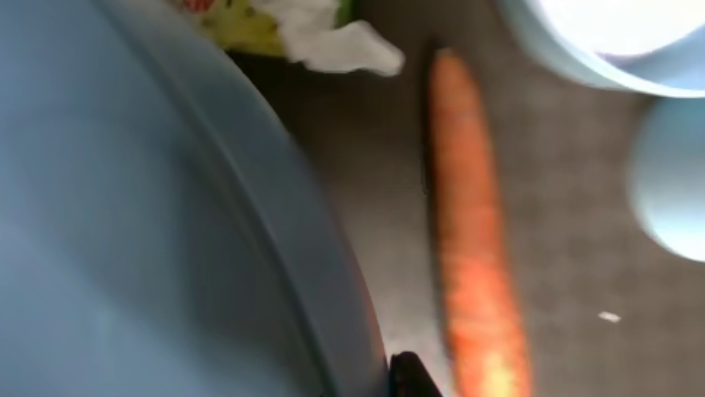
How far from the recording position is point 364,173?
7.10 inches

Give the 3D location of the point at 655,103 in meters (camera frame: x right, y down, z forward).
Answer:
(0.120, -0.038, 0.182)

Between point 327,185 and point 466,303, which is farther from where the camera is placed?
point 327,185

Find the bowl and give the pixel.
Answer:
(93, 238)

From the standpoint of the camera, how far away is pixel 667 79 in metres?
0.144

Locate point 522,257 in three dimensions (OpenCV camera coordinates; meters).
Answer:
(0.067, 0.023, 0.184)

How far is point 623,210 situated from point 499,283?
0.068 metres

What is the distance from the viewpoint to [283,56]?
173 millimetres

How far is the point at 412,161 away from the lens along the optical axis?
0.593 feet

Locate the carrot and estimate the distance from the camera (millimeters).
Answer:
(472,296), 159 millimeters

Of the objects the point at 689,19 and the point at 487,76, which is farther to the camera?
the point at 487,76

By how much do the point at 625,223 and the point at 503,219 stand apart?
0.050 meters

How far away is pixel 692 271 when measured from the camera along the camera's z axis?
18.6 centimetres

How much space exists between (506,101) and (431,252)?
0.065m

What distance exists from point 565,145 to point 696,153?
0.144 ft

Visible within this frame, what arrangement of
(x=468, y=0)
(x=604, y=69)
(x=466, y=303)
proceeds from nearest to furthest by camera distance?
(x=604, y=69) < (x=466, y=303) < (x=468, y=0)

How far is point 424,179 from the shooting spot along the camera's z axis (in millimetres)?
181

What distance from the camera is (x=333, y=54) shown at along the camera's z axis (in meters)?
0.171

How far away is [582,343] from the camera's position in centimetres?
18.6
